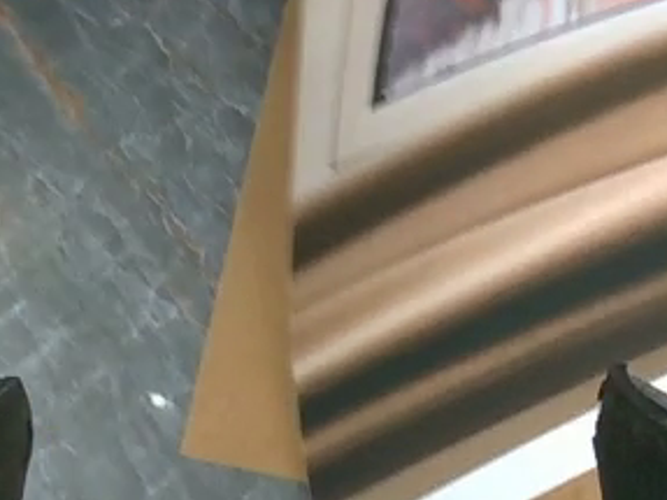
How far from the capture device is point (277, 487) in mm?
281

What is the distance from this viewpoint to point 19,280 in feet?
0.886

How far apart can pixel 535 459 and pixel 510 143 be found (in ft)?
0.317

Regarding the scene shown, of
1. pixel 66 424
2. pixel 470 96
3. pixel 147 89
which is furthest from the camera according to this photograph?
pixel 470 96

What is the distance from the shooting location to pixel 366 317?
291 mm

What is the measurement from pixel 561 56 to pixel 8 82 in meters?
0.169

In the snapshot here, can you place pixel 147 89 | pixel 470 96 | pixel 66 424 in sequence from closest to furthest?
pixel 66 424, pixel 147 89, pixel 470 96

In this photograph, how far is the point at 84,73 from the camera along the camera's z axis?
0.283 meters

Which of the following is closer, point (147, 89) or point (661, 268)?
point (147, 89)

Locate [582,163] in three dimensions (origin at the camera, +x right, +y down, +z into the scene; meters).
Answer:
(0.078, -0.027, 0.319)

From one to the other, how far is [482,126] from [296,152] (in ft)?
0.197

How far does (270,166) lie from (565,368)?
10.9cm

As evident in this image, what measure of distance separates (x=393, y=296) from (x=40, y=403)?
10.4cm

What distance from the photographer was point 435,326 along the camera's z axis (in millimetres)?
297

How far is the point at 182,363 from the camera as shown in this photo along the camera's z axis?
279 millimetres

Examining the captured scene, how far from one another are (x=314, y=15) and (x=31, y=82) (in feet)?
0.275

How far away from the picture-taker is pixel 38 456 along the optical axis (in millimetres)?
264

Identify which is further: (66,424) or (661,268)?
(661,268)

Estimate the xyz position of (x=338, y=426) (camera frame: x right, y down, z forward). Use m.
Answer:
(0.001, 0.050, 0.285)

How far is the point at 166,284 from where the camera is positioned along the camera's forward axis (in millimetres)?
281

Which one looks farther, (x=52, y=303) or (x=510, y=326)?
(x=510, y=326)

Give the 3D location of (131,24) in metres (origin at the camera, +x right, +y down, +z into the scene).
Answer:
(-0.058, -0.064, 0.289)

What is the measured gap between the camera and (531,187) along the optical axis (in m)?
0.313
